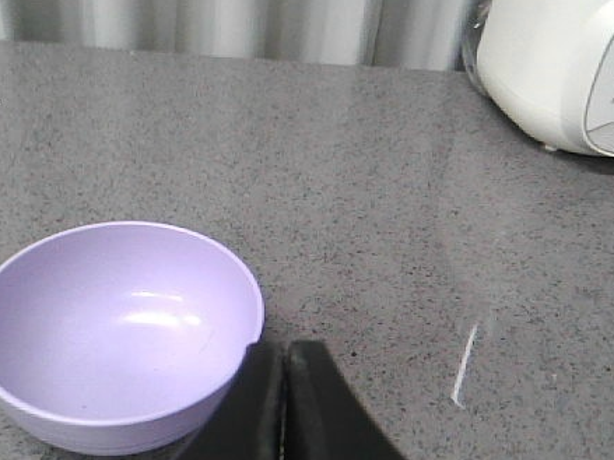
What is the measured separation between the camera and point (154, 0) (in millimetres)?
709

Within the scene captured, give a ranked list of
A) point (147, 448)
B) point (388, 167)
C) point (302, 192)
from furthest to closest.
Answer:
point (388, 167), point (302, 192), point (147, 448)

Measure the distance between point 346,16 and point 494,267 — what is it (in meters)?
0.359

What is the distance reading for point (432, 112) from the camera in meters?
0.664

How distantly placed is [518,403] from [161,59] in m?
0.489

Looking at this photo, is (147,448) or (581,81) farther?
(581,81)

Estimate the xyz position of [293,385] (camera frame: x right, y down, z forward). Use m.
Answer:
(-0.002, 0.022, 0.100)

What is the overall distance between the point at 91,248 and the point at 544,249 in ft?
1.025

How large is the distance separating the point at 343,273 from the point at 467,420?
0.412 feet

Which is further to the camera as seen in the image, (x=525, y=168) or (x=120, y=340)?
(x=525, y=168)

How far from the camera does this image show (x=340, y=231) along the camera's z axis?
491 mm

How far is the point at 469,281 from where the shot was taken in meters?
0.461

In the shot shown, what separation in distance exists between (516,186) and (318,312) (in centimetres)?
23.5

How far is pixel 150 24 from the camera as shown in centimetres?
72.1

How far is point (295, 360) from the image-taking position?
10.8cm

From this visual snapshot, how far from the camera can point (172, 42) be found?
0.737 m

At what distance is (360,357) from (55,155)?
0.950 ft

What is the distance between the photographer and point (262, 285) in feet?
1.418

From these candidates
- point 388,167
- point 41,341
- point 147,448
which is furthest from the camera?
point 388,167

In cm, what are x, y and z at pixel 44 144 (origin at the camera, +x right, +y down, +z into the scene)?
(-20.6, -6.7, 53.9)

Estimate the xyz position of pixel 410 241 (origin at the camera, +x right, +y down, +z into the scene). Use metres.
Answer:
(0.073, 0.008, 0.491)

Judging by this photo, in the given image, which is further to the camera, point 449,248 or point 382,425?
point 449,248

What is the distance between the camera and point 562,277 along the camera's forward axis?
47.7 cm
